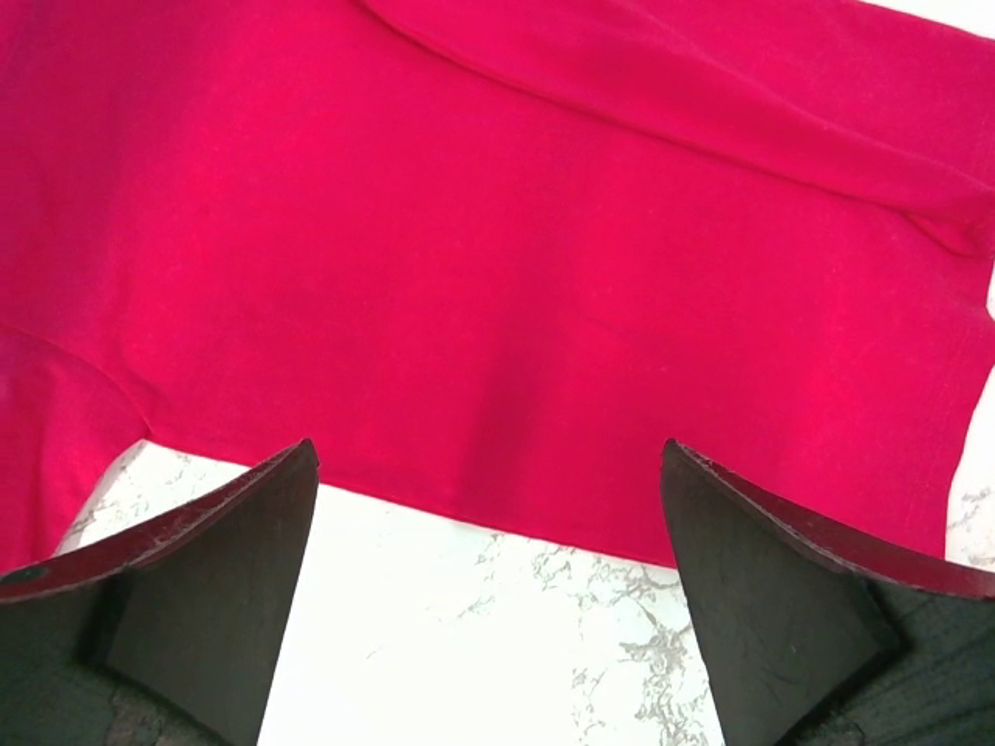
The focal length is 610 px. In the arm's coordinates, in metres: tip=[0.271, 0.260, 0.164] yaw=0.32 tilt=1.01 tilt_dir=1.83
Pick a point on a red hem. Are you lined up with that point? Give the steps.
Red hem: at (501, 516)
Where the gripper would land if lowered vertically: (463, 461)
Offset right in the picture ~ 0.018 m
Offset up in the picture ~ -0.027 m
Picture right, in the arm's axes = (cos(yaw), sin(yaw)) = (cos(0.32), sin(0.32)) = (0.949, 0.315)
Picture up, in the arm's axes = (-sin(yaw), cos(yaw)) = (-0.315, 0.949)
Move = offset right * picture right + offset up * picture up = 0.018 * (0.949, 0.315) + (-0.027) * (-0.315, 0.949) = (0.026, -0.020) m
Target = tip + move = (0.271, 0.260) + (0.026, -0.020) = (0.297, 0.240) m
Length of the move = sqrt(0.026**2 + (-0.020)**2) = 0.033 m
Lined up (within 0.02 m)? 0.033 >= 0.02, so no
